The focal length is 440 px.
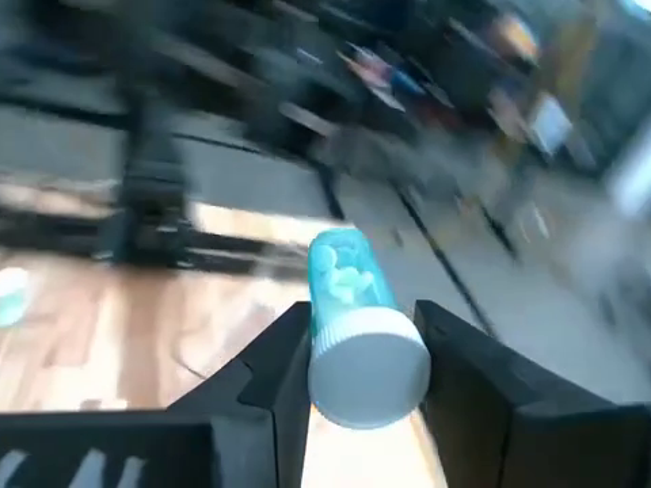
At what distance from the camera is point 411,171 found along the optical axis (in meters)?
3.222

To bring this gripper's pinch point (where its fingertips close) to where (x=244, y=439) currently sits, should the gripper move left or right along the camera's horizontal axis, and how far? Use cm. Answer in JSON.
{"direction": "left", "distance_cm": 2.0}

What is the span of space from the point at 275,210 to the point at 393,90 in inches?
36.40

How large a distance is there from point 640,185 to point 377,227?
8.839 feet

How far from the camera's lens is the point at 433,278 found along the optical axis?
2.472m

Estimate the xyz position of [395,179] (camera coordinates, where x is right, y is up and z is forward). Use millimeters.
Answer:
(542, 499, 3389)

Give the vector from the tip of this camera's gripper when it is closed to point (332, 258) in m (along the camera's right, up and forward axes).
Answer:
(-0.009, 0.014, 0.012)

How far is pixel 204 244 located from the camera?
0.682 metres

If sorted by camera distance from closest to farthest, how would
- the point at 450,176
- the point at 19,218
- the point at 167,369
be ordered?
the point at 167,369, the point at 19,218, the point at 450,176

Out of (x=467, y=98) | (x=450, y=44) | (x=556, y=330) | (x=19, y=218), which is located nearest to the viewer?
(x=19, y=218)

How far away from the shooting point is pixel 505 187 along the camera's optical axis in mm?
3771

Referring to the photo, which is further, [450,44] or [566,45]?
[566,45]

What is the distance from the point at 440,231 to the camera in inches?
116.92

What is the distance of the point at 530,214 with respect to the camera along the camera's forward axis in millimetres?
3838

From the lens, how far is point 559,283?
296.0cm

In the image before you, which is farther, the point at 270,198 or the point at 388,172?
the point at 388,172

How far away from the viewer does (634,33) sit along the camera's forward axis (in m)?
2.734

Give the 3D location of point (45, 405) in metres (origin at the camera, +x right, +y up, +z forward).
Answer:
(-0.277, -0.160, 0.431)

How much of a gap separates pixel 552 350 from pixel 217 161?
2175mm

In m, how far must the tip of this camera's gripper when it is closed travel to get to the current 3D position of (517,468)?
0.055

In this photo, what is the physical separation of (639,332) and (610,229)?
1655 mm

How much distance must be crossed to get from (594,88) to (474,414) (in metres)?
3.490

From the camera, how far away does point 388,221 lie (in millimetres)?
2822

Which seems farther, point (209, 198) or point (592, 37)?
point (592, 37)

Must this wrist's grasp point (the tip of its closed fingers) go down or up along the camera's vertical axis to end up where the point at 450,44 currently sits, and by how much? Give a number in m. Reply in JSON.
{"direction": "up", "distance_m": 0.979}

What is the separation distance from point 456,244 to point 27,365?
107.34 inches

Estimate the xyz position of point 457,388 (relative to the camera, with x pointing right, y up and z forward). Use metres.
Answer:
(0.023, -0.025, 0.075)
